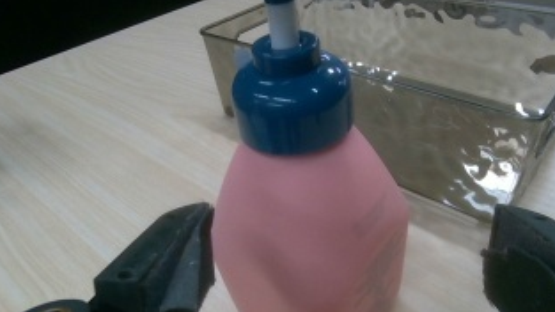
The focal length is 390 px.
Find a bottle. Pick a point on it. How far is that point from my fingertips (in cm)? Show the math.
Where the fingertips would meet: pixel (343, 221), depth ≈ 11.2 cm
Bottle: pixel (309, 227), depth ≈ 12.3 cm
Ahead = object depth - fingertip depth = 12.3 - 11.2 = 1.1 cm
Right of the fingertips ≈ -1.0 cm
Down from the fingertips ≈ 0.3 cm
Total distance = √(ahead² + right² + down²) = √(1.1² + (-1.0)² + 0.3²) = 1.5 cm
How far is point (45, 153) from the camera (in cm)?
33.6
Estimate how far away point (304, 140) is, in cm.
11.3
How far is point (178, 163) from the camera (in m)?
0.309
